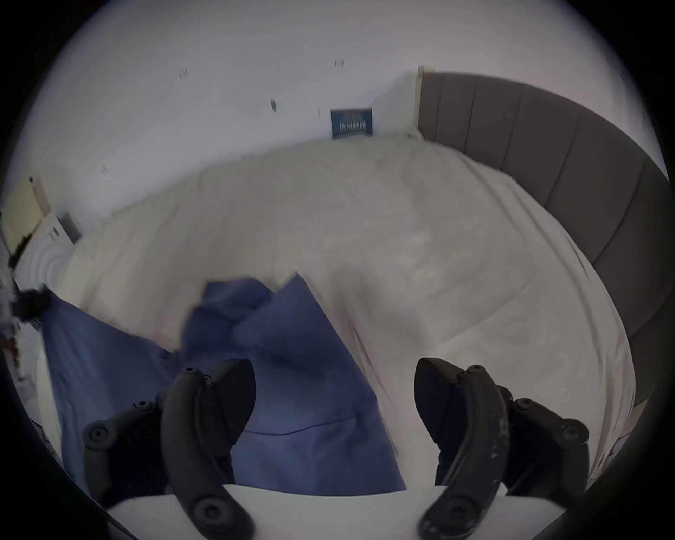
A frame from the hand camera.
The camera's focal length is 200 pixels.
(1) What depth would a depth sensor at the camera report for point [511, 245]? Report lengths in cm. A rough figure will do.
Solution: 22 cm
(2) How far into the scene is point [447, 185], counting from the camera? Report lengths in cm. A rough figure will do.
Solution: 33 cm
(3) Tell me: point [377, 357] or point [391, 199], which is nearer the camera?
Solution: Point [377, 357]
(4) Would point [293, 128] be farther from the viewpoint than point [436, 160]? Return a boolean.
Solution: True
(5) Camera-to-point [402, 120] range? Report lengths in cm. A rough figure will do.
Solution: 71 cm
